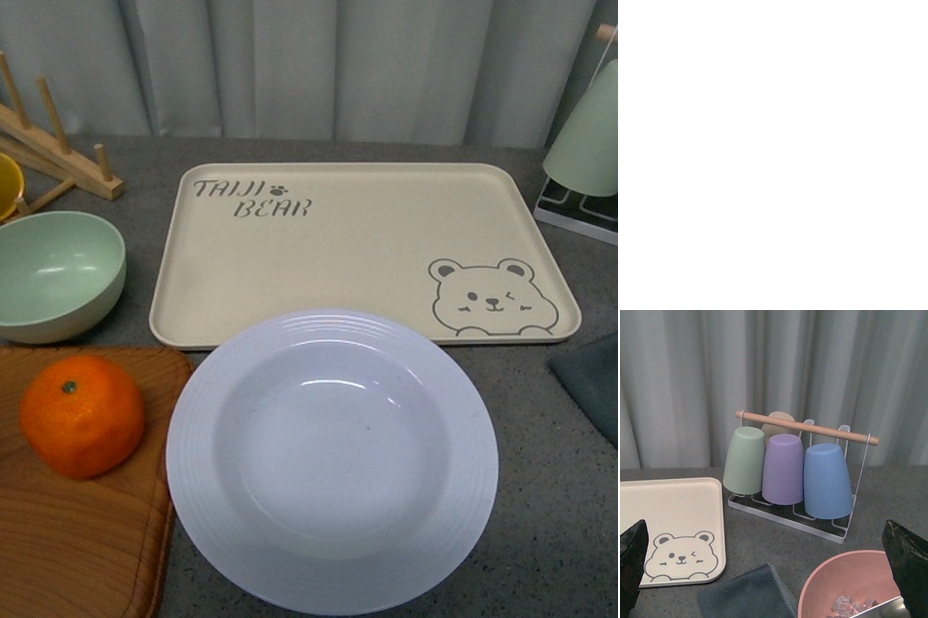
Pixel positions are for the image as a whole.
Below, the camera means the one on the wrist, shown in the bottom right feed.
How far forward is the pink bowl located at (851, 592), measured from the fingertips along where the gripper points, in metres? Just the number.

0.153

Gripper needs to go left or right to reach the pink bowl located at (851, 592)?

right

